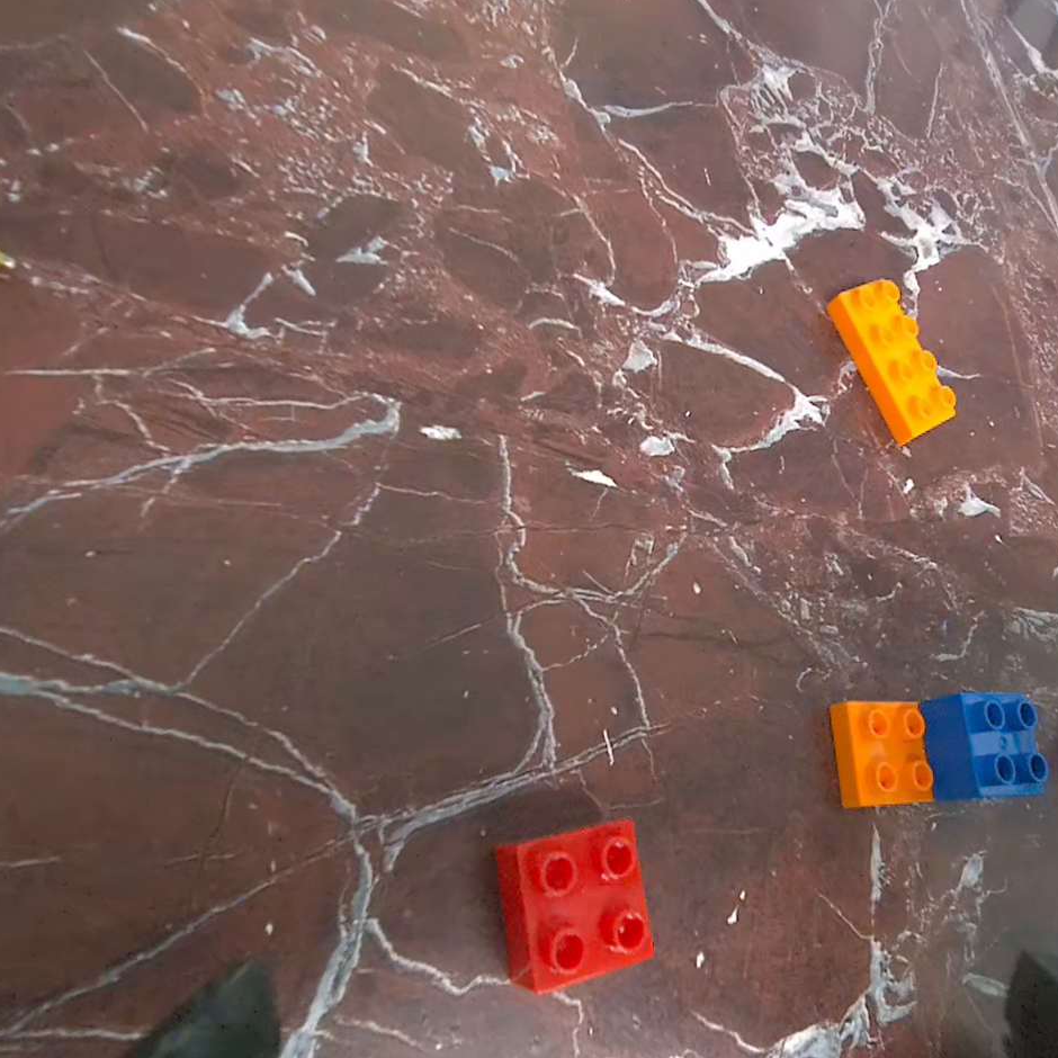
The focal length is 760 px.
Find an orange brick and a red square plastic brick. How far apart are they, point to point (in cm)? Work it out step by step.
Orange brick: pixel (878, 331), depth ≈ 31.1 cm
Red square plastic brick: pixel (570, 880), depth ≈ 18.0 cm
Gap across the image ≈ 19.7 cm
Depth gap = 31.1 − 18.0 = 13.1 cm
Total distance = √(gap across the image² + depth gap²) = √(19.7² + 13.1²) = 23.7 cm
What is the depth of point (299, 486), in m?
0.201
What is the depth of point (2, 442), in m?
0.173
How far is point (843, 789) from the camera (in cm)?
25.1
